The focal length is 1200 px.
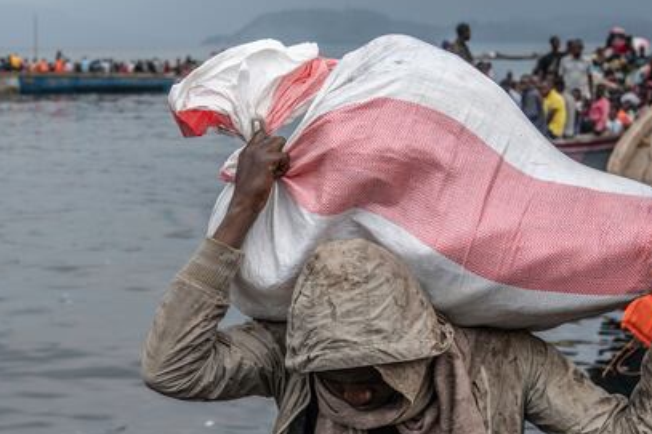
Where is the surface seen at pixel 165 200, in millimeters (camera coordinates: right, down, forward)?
(-2671, -267, 20058)

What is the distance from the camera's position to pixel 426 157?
2.23 m

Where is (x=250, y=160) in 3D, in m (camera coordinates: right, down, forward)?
(-0.14, -0.11, 2.27)

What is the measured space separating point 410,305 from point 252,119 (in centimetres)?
53

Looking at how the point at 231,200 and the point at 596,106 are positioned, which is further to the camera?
the point at 596,106

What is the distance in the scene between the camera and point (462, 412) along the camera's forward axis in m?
2.18

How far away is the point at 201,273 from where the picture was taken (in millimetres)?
2269

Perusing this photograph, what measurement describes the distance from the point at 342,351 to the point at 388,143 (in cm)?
41

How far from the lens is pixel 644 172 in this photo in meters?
11.4

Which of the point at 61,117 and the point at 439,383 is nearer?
the point at 439,383

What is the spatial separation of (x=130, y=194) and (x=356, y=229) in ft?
62.4

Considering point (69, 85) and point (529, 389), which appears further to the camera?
point (69, 85)

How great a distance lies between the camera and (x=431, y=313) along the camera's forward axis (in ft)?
7.14

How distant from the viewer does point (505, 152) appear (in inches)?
90.0

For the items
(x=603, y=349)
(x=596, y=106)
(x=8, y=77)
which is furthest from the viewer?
(x=8, y=77)

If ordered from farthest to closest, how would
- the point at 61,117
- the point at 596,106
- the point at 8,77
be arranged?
1. the point at 8,77
2. the point at 61,117
3. the point at 596,106

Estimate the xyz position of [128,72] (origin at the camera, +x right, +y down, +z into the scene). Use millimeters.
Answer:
(-8538, -6248, 52186)

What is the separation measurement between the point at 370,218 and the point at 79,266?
1173cm

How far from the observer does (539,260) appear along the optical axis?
2219 millimetres

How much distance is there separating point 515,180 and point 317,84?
461 mm

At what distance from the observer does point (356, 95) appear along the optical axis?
2265mm

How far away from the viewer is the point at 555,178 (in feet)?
7.51

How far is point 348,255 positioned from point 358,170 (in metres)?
0.18
